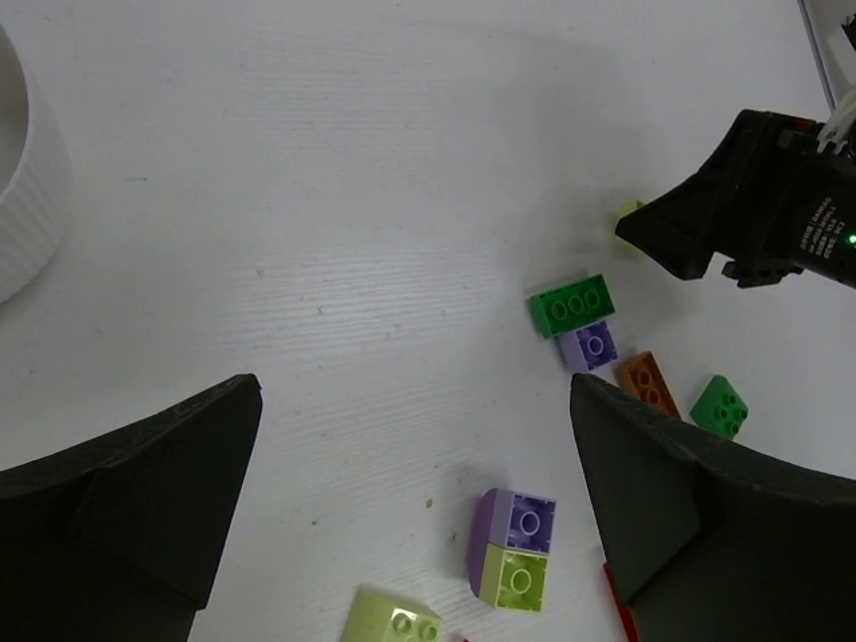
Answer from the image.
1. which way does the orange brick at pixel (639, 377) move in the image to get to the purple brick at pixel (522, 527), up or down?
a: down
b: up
a
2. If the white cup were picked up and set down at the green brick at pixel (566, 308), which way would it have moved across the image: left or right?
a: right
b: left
a
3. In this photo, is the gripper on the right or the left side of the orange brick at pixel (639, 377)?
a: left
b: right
a
